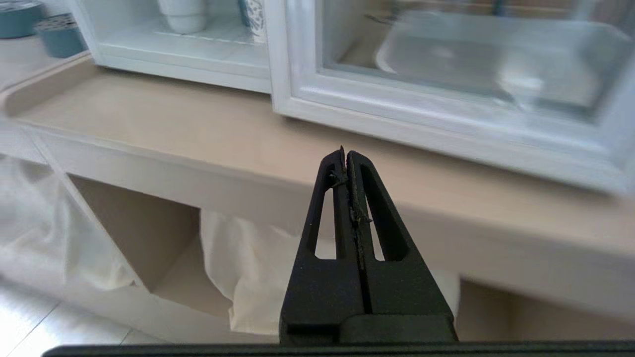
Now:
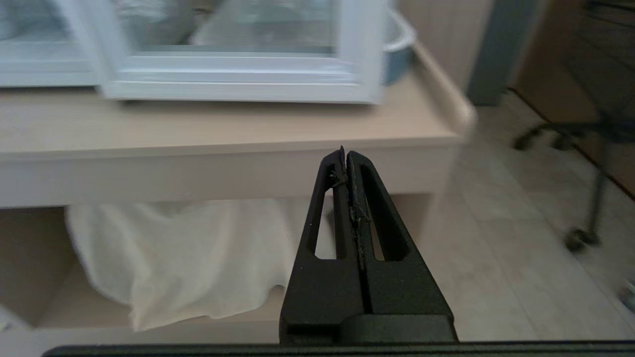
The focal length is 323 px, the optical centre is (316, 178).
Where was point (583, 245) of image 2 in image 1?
out of view
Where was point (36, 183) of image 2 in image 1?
[192, 188]
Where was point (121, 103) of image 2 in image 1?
[284, 119]
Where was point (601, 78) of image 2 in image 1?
out of view
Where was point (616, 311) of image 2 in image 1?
out of view
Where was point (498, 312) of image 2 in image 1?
out of view
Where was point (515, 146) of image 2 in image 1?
out of view
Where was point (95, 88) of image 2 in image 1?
[261, 94]
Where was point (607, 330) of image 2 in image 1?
out of view
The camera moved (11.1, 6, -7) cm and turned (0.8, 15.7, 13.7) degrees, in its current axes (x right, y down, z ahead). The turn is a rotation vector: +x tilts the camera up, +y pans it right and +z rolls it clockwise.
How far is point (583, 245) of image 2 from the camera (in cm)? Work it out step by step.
Same point in image 1: out of view, so can't triangulate
Depth by eye ≈ 119.3 cm
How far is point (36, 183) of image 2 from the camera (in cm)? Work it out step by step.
Same point in image 1: (192, 188)
Lens distortion: small
Without the rotation = (192, 188) rotated by (-0.8, -15.7, -13.7) degrees = (84, 240)
Shift in y = 240 − 183 = 57 px
Pixels from centre = 240 − 178 = 62 px
Depth = (focal length × move down − pixels from centre × move ahead) ÷ shift = (323 × 6 − 62 × (-7)) ÷ 57 = (1938 − (-434)) ÷ 57 = 2372 ÷ 57 = 41.6 cm
